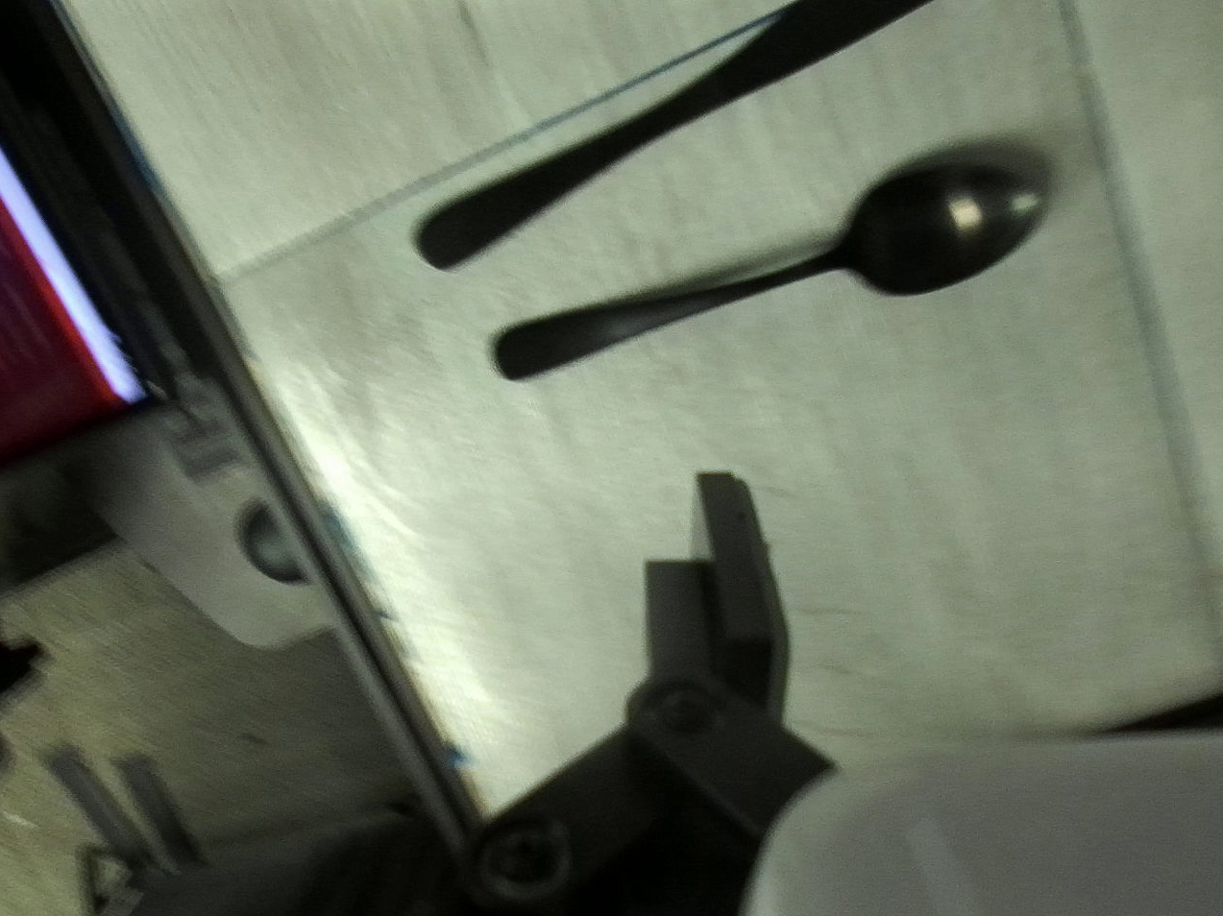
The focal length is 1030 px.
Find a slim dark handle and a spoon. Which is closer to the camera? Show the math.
Slim dark handle: at (547, 344), depth ≈ 38.3 cm
Spoon: at (943, 217), depth ≈ 34.8 cm
Comparison: 34.8 < 38.3
Closer: spoon
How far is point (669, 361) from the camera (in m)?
0.386
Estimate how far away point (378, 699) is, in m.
0.443
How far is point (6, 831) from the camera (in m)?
1.639
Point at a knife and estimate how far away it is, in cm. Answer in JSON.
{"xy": [489, 206], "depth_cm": 36.7}
